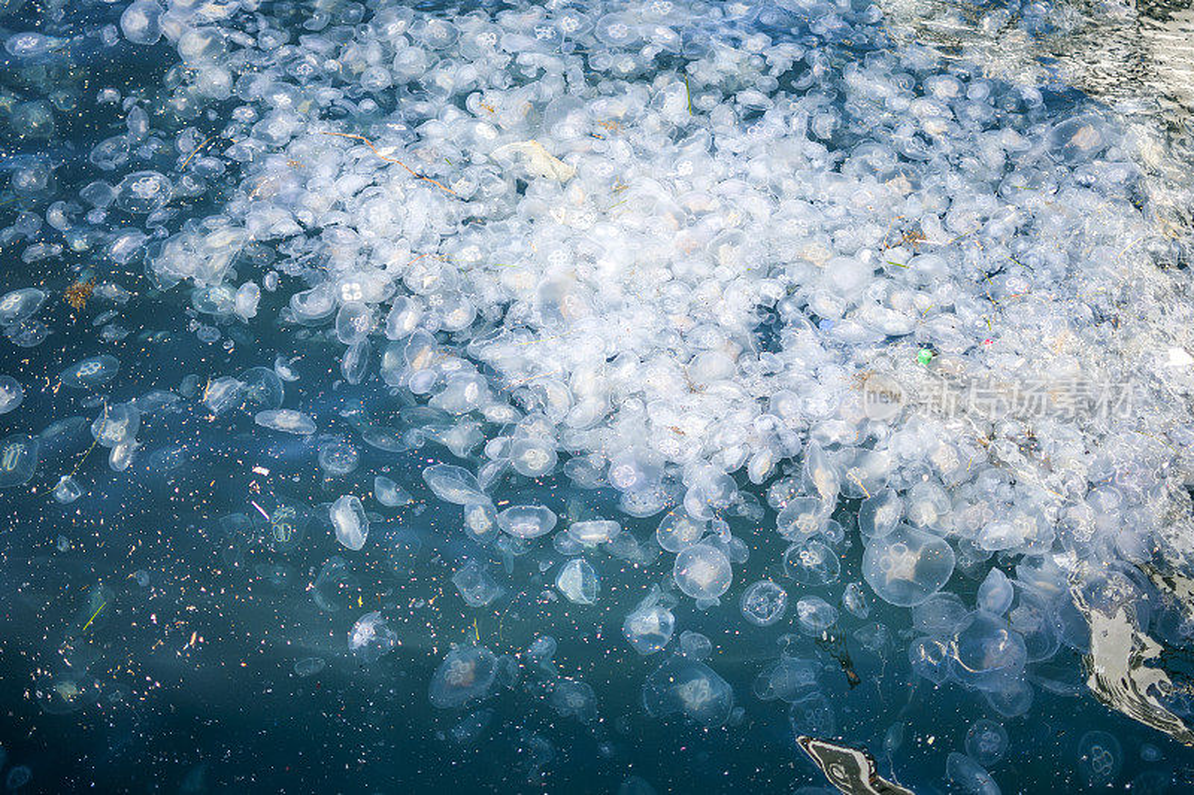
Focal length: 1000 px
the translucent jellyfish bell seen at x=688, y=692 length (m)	0.19
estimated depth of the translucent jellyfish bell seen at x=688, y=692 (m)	2.10
